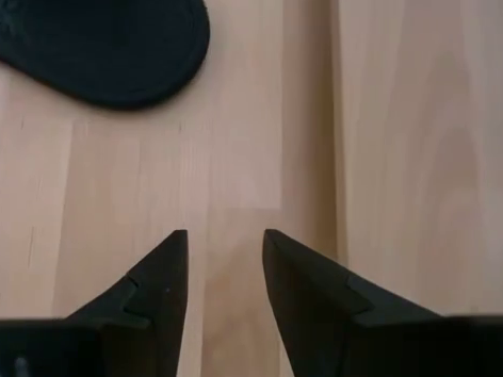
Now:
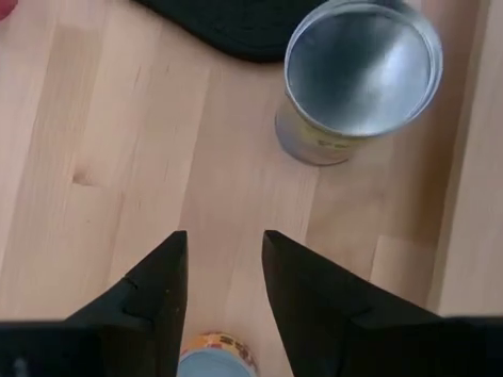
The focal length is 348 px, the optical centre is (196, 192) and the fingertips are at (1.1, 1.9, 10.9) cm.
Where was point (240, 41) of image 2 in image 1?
[102, 87]
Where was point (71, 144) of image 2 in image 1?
out of view
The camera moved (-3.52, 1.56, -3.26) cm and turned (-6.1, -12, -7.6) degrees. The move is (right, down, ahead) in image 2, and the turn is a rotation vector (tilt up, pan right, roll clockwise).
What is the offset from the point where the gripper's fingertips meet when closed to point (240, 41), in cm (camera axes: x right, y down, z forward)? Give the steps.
Same point in image 1: (102, 87)
Lens distortion: small
Corrected for the turn = (102, 87) rotated by (6.1, 12, 7.6) degrees = (192, 42)
Disparity in x = 192 − 240 = -48 px
Pixels from centre = 192 − 196 = -4 px
Depth = (focal length × move right − pixels from centre × move ahead) / disparity = (348 × (-3.52) − (-4) × (-3.26)) / (-48) = (-1224.96 − 13.04) / (-48) = -1238 / (-48) = 25.8 cm
Right of the camera = (x − centre x) × depth / focal length = (240 − 196) × 25.8 / 348 = 3.3 cm
Down from the camera = (y − centre y) × depth / focal length = (41 − 192) × 25.8 / 348 = -11.2 cm
From the fingertips = (right, down, depth) − fingertips = (3.3, -11.2, 25.8) − (1.1, 1.9, 10.9) = (2.2, -13.1, 14.9) cm
Between the fingers? no
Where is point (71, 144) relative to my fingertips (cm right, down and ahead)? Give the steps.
Same point in image 1: out of view, so can't triangulate
Estimated depth ≈ 28.3 cm
Right of the camera = (x − centre x) × depth / focal length = (71 − 196) × 28.3 / 348 = -10.2 cm
Down from the camera = (y − centre y) × depth / focal length = (144 − 192) × 28.3 / 348 = -3.9 cm
From the fingertips = (right, down, depth) − fingertips = (-10.2, -3.9, 28.3) − (1.1, 1.9, 10.9) = (-11.3, -5.8, 17.4) cm
Between the fingers? no
